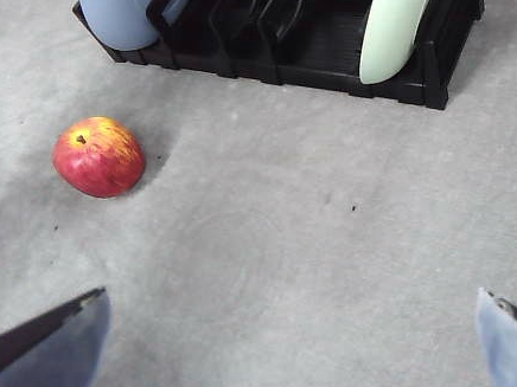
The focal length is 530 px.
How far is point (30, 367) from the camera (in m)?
0.079
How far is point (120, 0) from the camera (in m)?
0.493
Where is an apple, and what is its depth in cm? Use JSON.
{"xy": [97, 156], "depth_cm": 47.3}
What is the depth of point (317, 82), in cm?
50.4
